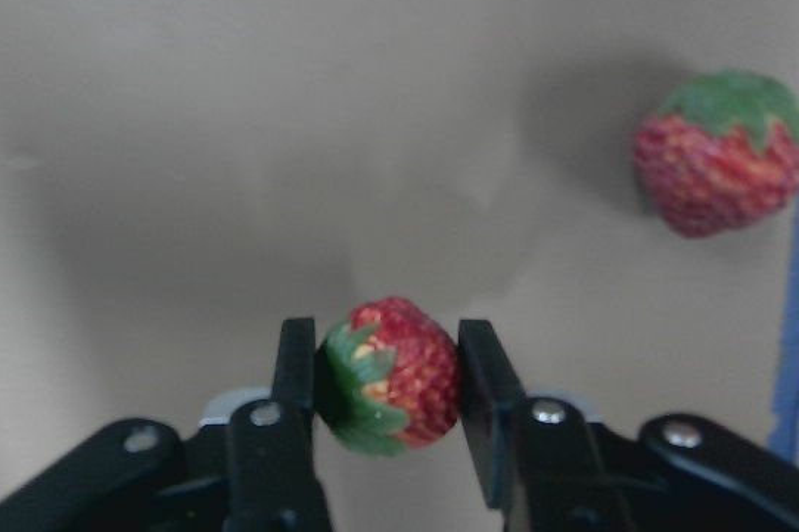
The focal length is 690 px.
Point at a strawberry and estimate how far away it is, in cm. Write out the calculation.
Location: (388, 363)
Edge pixels: (387, 298), (387, 454)
Size in the image = 454 - 298 = 156 px
Real size: about 3.1 cm
Distance from the camera = focal length * real size / size in the image = 690 * 3.1 / 156 = 13.7 cm
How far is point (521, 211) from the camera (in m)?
0.17
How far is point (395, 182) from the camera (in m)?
0.16
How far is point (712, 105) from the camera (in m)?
0.14
